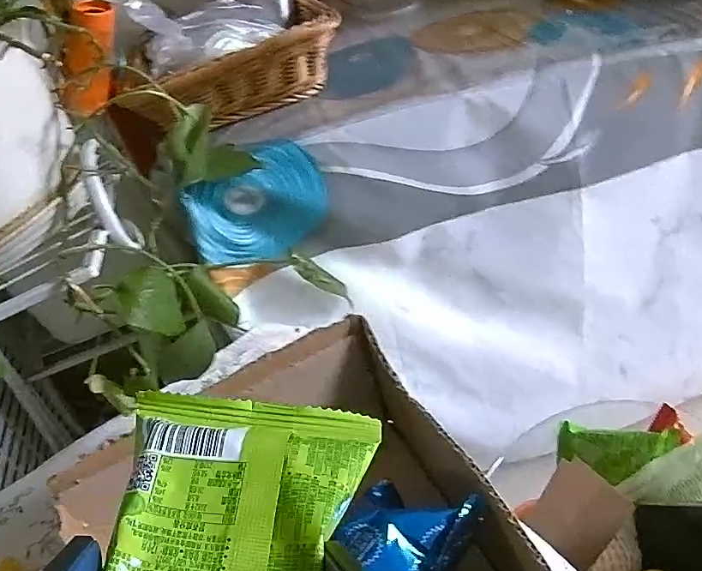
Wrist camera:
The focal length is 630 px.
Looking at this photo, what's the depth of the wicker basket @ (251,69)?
About 469 millimeters
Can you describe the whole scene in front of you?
You are looking down at an open cardboard box with shiny packets in and above it, on a surface with a grey and white patterned cover. A trailing green plant and a white wire rack are on the left, with a woven container behind them. More packets lie to the right of the box.
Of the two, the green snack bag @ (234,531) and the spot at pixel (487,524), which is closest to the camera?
The green snack bag @ (234,531)
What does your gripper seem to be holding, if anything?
A bright green packet
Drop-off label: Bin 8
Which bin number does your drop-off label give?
The label gives bin 8.
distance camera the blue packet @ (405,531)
About 251 millimeters
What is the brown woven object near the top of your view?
A wicker basket
